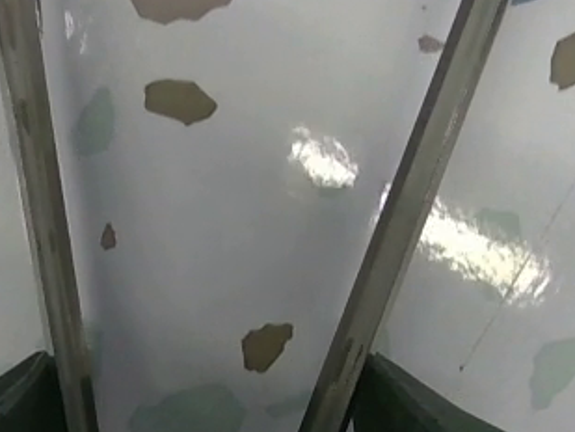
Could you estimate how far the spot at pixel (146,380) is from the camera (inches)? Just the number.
5.8
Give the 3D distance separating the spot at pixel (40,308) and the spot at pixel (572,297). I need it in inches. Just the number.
4.3
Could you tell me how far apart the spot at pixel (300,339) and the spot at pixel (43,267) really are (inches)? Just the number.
2.1
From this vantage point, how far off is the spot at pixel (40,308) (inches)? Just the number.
5.7
